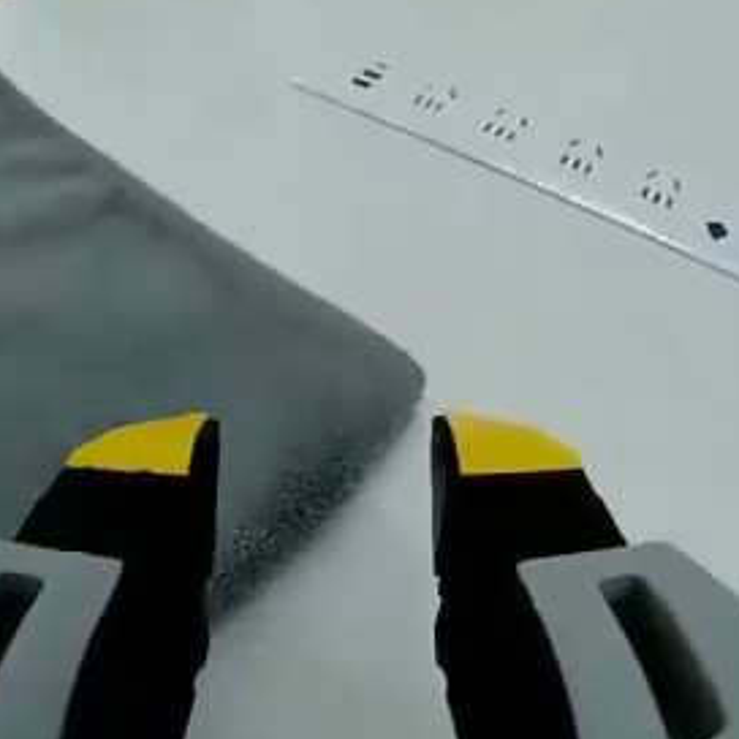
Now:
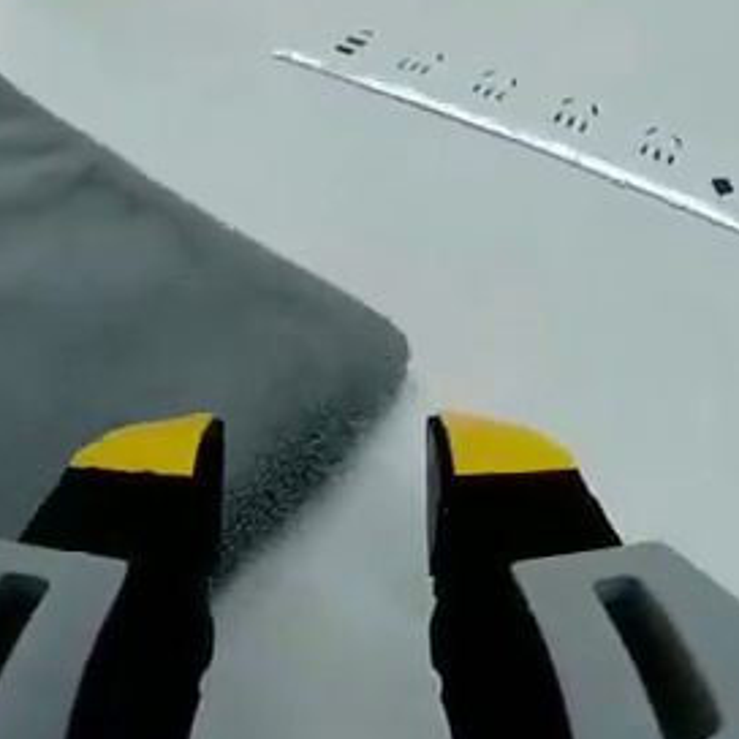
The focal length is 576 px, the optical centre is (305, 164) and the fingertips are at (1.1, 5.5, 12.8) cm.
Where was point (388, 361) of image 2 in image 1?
[404, 391]
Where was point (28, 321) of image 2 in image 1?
[54, 341]
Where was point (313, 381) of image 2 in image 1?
[337, 408]
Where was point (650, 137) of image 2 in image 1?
[651, 180]
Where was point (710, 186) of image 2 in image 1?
[705, 229]
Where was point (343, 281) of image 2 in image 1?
[363, 315]
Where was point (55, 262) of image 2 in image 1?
[78, 282]
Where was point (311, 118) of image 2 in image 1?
[326, 149]
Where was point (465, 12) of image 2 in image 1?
[472, 37]
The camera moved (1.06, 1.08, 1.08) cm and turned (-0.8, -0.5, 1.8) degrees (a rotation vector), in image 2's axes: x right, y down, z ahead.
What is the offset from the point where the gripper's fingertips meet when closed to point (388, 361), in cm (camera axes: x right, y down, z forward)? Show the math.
Match in image 1: (404, 391)
Lens distortion: too large to triangulate
Depth by eye ~ 16.5 cm
Right of the camera ~ 2.5 cm
Down from the camera ~ 5.9 cm
Offset = (right, down, depth) - fingertips = (2.5, 5.9, 16.5) - (1.1, 5.5, 12.8) = (1.4, 0.4, 3.7) cm
Between the fingers? no
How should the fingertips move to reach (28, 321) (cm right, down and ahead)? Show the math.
Match in image 1: (54, 341)
Lens distortion: too large to triangulate
Depth by eye ~ 19.9 cm
Right of the camera ~ -10.8 cm
Down from the camera ~ 6.1 cm
Offset = (right, down, depth) - fingertips = (-10.8, 6.1, 19.9) - (1.1, 5.5, 12.8) = (-11.9, 0.6, 7.1) cm
Between the fingers? no
